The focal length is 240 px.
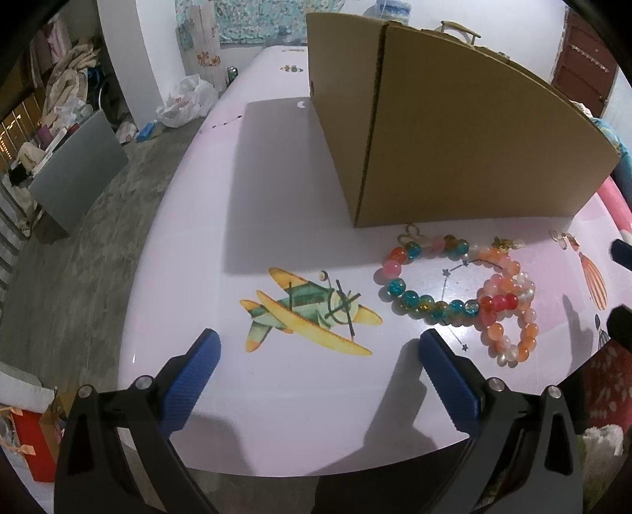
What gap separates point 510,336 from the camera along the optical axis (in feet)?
0.353

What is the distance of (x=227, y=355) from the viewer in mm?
112

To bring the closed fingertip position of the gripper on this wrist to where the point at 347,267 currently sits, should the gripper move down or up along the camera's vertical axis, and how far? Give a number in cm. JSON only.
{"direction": "up", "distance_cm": 3.4}

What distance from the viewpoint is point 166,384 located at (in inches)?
2.52

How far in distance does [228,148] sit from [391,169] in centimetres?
15.0

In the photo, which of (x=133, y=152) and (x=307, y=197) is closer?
(x=307, y=197)

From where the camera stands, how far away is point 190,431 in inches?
3.64

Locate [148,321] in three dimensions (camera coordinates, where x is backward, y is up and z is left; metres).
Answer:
(-0.116, -0.032, 0.100)

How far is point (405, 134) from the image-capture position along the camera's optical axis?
0.097 m

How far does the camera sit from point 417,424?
9.4cm

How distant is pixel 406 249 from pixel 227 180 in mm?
136

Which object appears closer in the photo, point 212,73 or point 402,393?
point 402,393

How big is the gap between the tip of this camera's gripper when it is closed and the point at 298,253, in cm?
4.5

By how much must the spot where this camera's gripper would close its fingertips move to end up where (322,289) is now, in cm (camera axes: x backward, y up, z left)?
(-0.1, 2.2, -0.3)

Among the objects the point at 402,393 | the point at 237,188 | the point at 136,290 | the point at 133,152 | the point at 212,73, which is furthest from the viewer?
the point at 212,73

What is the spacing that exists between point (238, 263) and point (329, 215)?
0.213ft

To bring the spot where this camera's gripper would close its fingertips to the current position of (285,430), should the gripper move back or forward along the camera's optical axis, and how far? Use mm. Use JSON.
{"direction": "back", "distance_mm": 35}

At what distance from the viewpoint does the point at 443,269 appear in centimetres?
13.6

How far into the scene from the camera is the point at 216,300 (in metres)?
0.124

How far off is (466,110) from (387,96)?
4.4 centimetres

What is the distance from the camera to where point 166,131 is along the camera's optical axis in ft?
3.623

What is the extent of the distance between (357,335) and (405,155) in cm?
9.5

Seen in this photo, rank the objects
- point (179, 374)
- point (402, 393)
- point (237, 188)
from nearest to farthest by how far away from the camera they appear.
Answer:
point (179, 374), point (402, 393), point (237, 188)

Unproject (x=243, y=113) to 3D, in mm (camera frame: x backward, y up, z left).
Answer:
(-225, 173, 84)

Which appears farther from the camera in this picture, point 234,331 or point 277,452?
point 234,331

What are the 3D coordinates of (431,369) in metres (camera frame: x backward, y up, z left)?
(-0.094, -0.046, -0.052)
